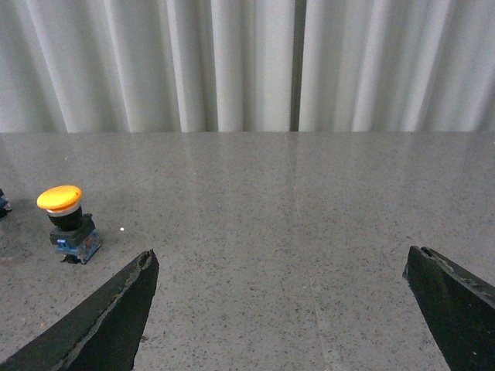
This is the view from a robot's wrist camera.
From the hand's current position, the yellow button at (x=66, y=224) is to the left.
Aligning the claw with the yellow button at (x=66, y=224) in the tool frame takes 7.3 in to the left and 4.3 in down.
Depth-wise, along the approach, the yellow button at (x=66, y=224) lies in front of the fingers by 6.5 in.
